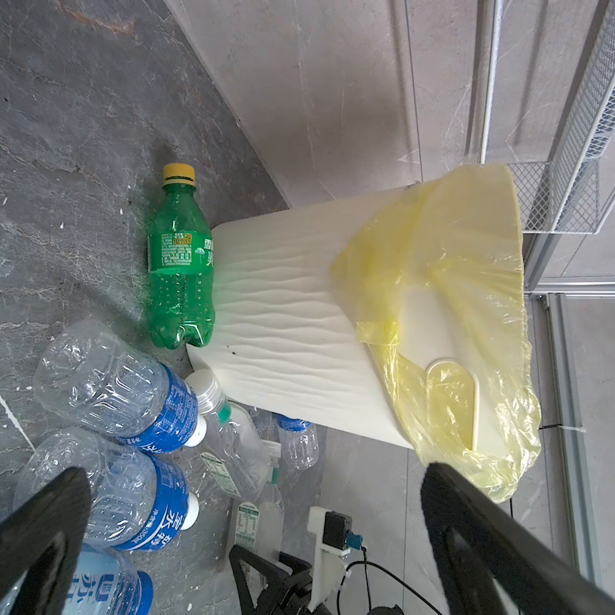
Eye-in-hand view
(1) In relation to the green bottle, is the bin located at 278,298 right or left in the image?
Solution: right
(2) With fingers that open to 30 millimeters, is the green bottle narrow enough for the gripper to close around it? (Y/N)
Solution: N
